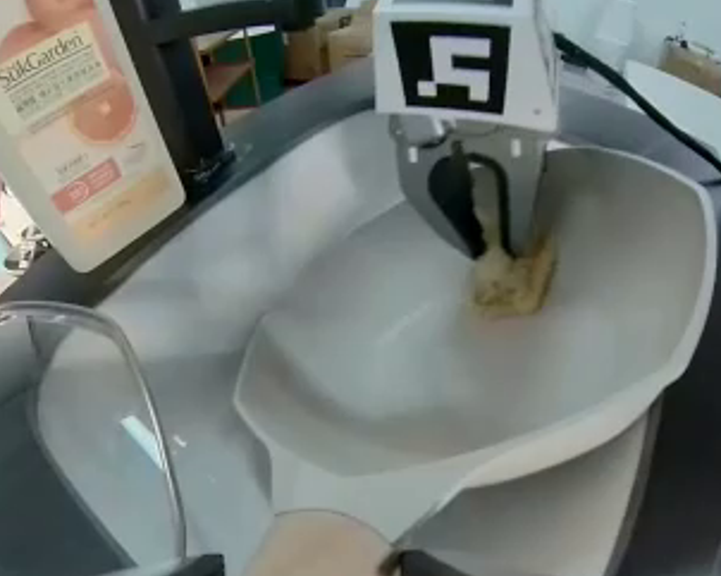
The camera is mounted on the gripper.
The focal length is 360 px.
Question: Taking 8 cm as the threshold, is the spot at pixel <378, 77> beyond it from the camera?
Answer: yes

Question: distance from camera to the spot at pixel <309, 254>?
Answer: Somewhere near 34.5 cm.

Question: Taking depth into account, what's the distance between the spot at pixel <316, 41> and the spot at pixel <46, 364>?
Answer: The distance is about 286.1 cm.

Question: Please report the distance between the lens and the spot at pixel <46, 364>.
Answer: The depth is 16.6 cm.

